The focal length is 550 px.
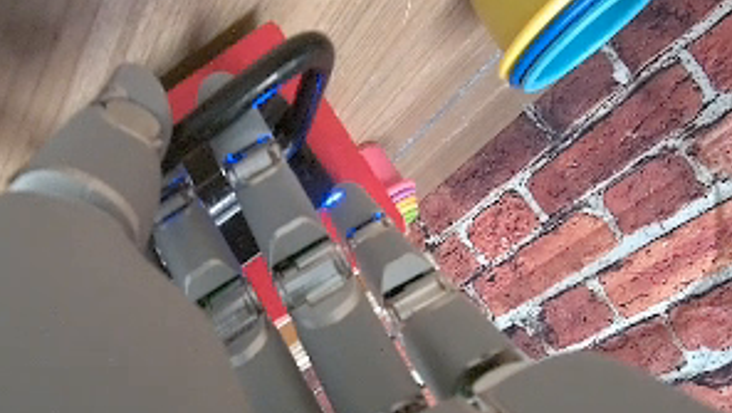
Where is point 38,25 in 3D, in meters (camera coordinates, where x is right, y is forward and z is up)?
(-0.092, 0.150, 0.047)

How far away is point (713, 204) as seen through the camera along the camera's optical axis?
660mm

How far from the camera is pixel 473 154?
0.770 meters

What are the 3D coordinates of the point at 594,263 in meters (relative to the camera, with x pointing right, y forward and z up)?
(0.267, 0.732, -0.070)

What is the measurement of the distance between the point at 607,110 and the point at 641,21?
0.271ft

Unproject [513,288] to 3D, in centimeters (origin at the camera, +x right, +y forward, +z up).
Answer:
(19.0, 79.1, -10.7)

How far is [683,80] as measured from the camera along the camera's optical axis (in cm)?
66.0

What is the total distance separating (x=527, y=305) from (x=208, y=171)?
694 millimetres

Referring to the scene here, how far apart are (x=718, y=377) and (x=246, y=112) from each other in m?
0.699

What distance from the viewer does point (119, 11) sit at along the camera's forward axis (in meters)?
0.168

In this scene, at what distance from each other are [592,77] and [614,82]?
0.023 meters

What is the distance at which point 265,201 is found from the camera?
0.133 m

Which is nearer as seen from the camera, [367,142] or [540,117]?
[367,142]

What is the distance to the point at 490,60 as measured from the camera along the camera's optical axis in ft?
1.553

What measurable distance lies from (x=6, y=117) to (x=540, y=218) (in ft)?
2.221

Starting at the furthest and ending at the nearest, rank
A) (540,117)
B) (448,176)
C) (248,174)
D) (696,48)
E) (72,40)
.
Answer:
1. (448,176)
2. (540,117)
3. (696,48)
4. (72,40)
5. (248,174)

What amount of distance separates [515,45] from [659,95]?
0.434 metres

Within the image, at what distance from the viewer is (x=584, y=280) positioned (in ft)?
2.427

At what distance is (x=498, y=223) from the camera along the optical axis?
786 millimetres

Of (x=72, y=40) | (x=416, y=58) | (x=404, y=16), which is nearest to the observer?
(x=72, y=40)

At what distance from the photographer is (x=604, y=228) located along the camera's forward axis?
0.720m

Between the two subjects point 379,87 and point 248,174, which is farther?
point 379,87

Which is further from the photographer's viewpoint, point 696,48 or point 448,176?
point 448,176
